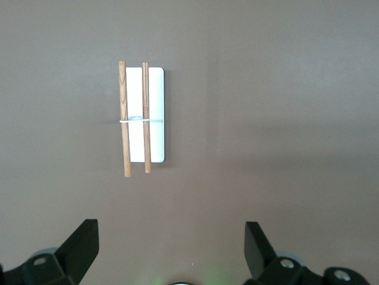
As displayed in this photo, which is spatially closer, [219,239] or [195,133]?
[195,133]

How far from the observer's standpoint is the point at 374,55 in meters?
0.598

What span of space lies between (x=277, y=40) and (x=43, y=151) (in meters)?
0.669

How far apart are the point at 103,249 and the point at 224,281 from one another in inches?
14.21

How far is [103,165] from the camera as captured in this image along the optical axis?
0.669 meters

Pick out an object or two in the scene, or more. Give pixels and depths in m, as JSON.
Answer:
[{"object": "rack", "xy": [144, 116], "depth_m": 0.550}]

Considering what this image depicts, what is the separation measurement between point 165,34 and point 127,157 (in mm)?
313

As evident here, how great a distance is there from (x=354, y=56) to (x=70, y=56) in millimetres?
702

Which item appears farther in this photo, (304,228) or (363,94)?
(304,228)

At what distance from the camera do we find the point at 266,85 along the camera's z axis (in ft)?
2.030

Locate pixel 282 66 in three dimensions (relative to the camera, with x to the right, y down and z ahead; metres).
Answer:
(0.228, -0.188, 0.609)

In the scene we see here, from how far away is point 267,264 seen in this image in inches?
4.52

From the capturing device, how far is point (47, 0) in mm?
597

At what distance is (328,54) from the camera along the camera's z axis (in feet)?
1.973

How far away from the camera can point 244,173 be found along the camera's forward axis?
66.1cm

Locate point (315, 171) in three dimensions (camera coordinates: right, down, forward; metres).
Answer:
(0.332, 0.076, 0.653)

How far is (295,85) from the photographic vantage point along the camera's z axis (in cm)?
61.7
